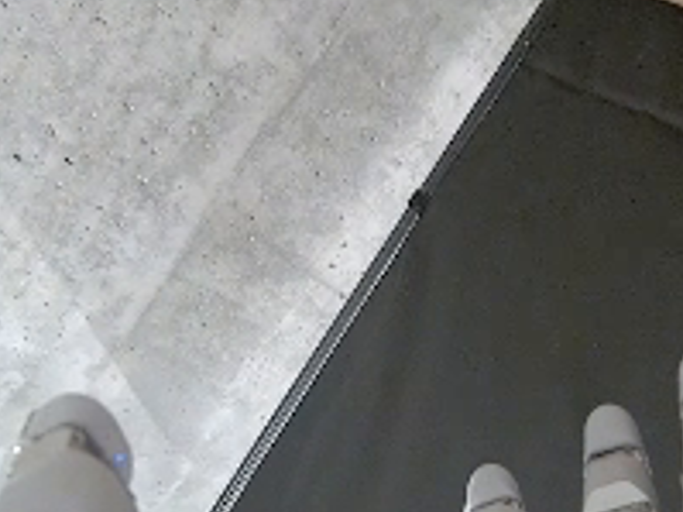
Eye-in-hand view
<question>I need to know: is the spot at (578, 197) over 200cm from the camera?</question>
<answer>no</answer>
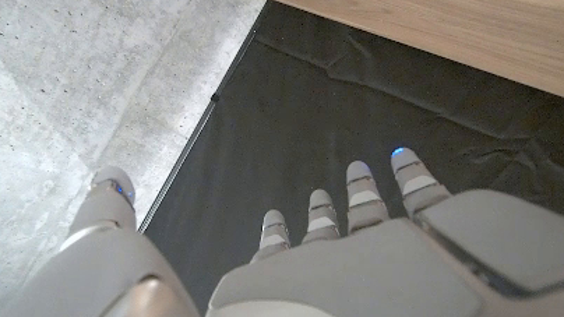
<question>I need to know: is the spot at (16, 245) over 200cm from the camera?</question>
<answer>no</answer>
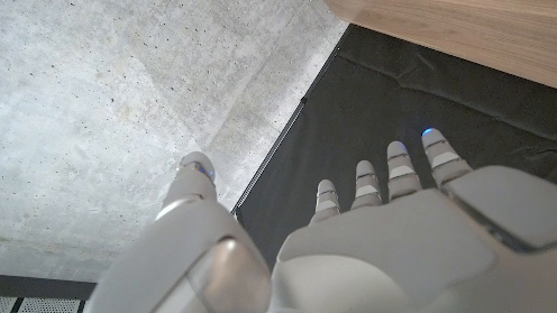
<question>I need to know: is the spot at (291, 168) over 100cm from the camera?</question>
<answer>no</answer>
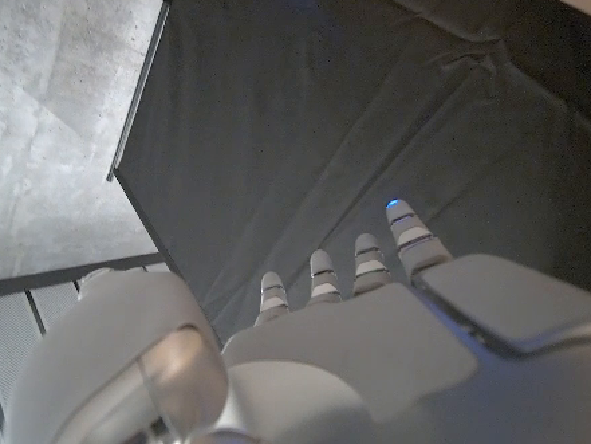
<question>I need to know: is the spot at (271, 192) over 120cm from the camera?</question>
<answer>no</answer>
